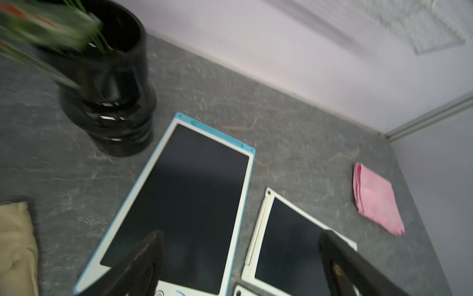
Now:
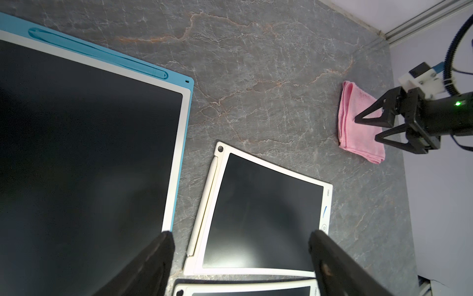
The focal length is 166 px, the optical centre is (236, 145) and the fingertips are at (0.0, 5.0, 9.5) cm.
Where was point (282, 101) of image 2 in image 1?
[308, 169]
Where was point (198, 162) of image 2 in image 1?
[254, 198]
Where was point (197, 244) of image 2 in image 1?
[252, 257]
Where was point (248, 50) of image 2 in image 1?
[285, 137]
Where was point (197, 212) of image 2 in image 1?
[252, 233]
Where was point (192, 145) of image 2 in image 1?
[251, 186]
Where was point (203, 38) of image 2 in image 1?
[260, 129]
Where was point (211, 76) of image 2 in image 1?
[264, 148]
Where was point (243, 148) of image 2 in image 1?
[283, 196]
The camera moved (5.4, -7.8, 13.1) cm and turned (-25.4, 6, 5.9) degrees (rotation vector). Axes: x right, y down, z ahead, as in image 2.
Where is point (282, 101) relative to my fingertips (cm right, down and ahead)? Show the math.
Same point in image 1: (308, 169)
Lens distortion: small, but non-square pixels can throw off triangulation
Depth by eye ≈ 29.8 cm
Right of the camera ≈ 8.1 cm
Down from the camera ≈ -7.4 cm
Offset = (right, down, depth) - fingertips = (8.1, -7.4, 29.8) - (0.0, 5.0, 9.5) = (8.1, -12.4, 20.3) cm
If I closed now, would that point be between the fingertips? no
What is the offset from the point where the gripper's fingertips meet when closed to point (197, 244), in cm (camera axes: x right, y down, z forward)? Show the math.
Same point in image 1: (252, 257)
Lens distortion: small
Corrected for the turn = (252, 257) rotated by (25.4, -6, -5.9) degrees = (239, 169)
Disparity in y = 169 - 244 = -75 px
Pixels from centre = 169 - 145 = 24 px
Depth = (focal length * move down - pixels from centre * move ahead) / disparity = (166 * (-7.8) - 24 * 13.1) / (-75) = (-1294.8 - 314.4) / (-75) = -1609.2 / (-75) = 21.5 cm
Right of the camera ≈ -5.0 cm
Down from the camera ≈ 12.0 cm
Offset = (right, down, depth) - fingertips = (-5.0, 12.0, 21.5) - (0.0, 5.0, 9.5) = (-5.0, 7.0, 12.0) cm
If I closed now, would that point be between the fingertips? no
